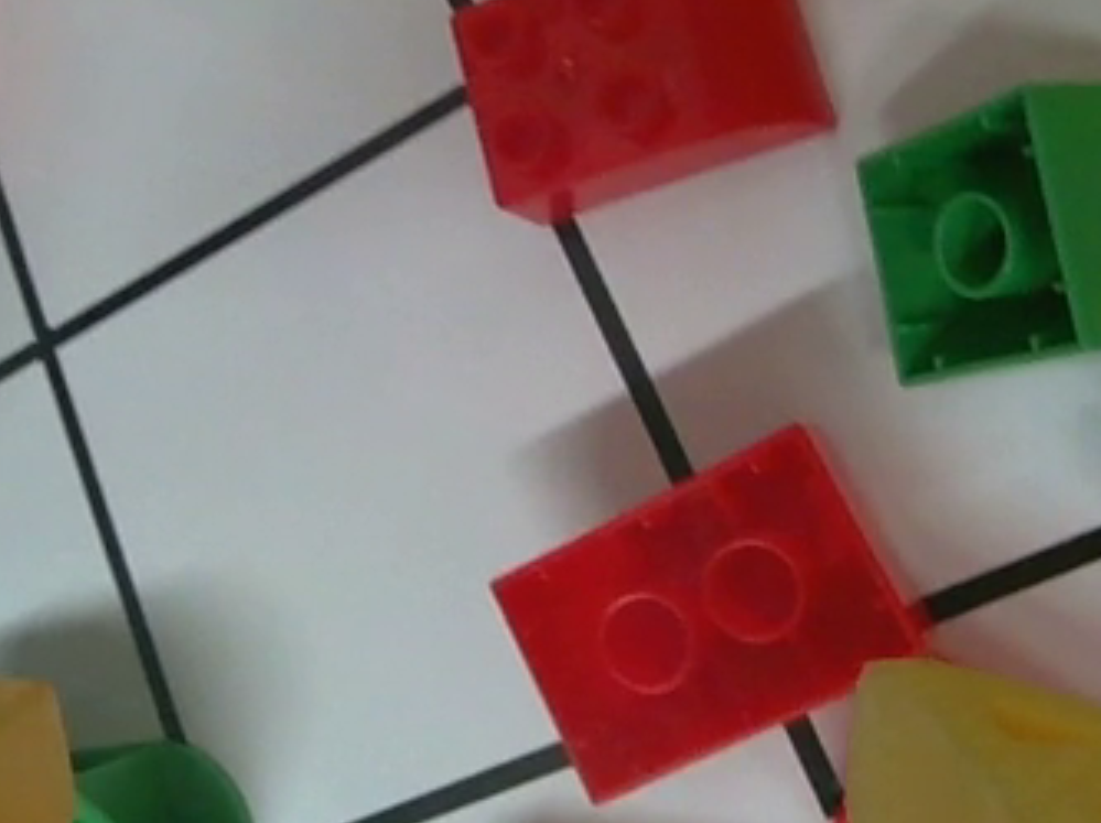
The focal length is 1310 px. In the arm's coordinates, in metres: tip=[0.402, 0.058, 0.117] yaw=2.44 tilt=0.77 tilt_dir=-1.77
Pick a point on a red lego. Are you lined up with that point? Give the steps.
Red lego: at (646, 64)
Going straight down, the gripper lands at: (726, 633)
Error right in the image ≈ -0.006 m
Error up in the image ≈ 0.077 m
Image right, in the arm's axes = (cos(yaw), sin(yaw)) = (cos(2.44), sin(2.44)) = (-0.764, 0.645)
Image up, in the arm's axes = (-sin(yaw), cos(yaw)) = (-0.645, -0.764)
Move = error right × image right + error up × image up = -0.006 × (-0.764, 0.645) + 0.077 × (-0.645, -0.764) = (-0.045, -0.063) m
New position = tip + move = (0.402, 0.058) + (-0.045, -0.063) = (0.357, -0.005) m
Length of the move = √((-0.045)² + (-0.063)²) = 0.077 m
Lined up (within 0.02 m)? 0.077 ≥ 0.02, so no
